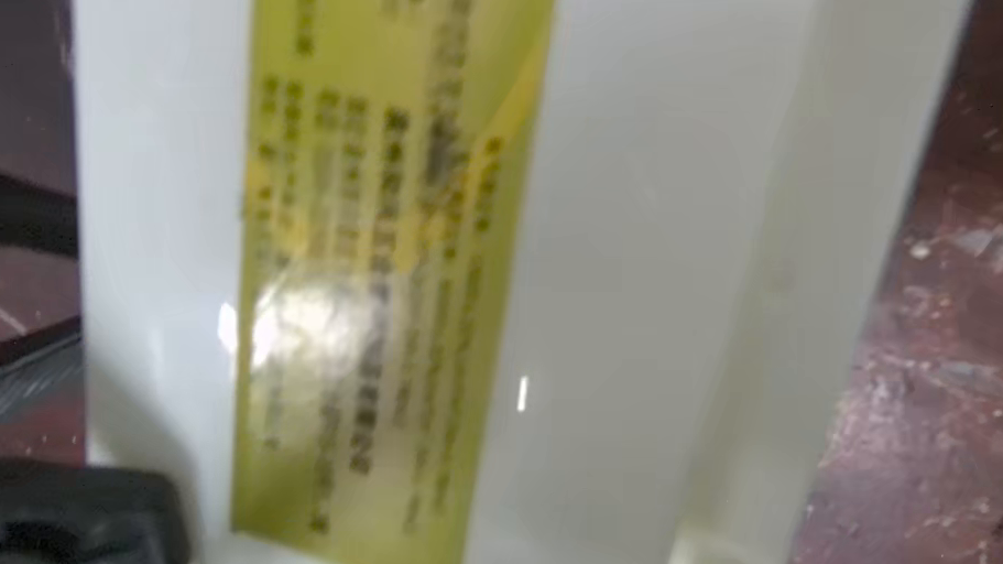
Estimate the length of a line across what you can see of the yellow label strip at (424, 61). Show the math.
Physical size: about 2.9 cm
Opposite edges: (252, 33), (540, 80)
Apparent size = sqrt((540 - 252)^2 + (80 - 33)^2) = 292 px
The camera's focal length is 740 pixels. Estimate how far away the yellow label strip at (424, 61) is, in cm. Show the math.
Distance = focal length * physical size / apparent size = 740 * 2.9 / 292 = 7.3 cm
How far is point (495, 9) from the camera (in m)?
0.067
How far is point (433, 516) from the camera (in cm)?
8.3
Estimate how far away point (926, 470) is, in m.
0.162
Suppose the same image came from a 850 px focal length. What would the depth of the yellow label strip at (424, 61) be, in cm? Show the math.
Distance = focal length * physical size / apparent size = 850 * 2.9 / 292 = 8.4 cm
